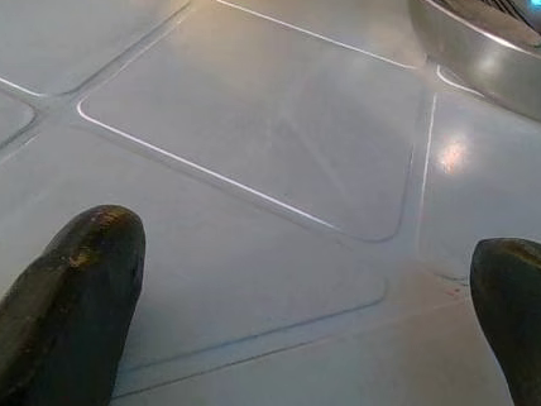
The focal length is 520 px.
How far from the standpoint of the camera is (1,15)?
0.670 ft

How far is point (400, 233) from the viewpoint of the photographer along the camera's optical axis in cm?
13.7

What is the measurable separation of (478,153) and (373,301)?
0.082 m

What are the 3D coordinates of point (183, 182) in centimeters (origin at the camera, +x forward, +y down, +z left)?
(14.1, -0.6, 2.4)

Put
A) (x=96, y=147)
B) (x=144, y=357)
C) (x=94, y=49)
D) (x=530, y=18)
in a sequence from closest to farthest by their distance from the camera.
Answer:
(x=144, y=357)
(x=96, y=147)
(x=94, y=49)
(x=530, y=18)

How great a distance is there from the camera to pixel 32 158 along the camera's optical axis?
0.141 meters

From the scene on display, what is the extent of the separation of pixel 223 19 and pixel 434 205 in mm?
133

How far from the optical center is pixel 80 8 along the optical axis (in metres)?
0.218

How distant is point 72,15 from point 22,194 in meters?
0.113

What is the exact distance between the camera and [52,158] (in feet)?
0.465

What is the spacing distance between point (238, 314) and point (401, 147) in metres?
0.088

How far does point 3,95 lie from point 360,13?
16.7 cm

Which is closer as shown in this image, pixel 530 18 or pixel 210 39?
pixel 210 39

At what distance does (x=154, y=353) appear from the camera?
100mm

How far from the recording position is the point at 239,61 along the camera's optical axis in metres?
0.200

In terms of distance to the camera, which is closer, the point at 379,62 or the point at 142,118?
the point at 142,118

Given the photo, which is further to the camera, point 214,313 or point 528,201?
point 528,201

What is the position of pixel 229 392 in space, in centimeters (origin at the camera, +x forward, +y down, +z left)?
(9.7, 3.6, 0.8)

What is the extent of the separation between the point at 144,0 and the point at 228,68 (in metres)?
0.070

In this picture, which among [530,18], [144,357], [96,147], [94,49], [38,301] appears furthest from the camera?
[530,18]

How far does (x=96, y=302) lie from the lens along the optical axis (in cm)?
7.6

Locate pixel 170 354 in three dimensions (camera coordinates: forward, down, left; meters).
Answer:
(0.101, 0.030, 0.020)

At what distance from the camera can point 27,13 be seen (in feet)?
0.686
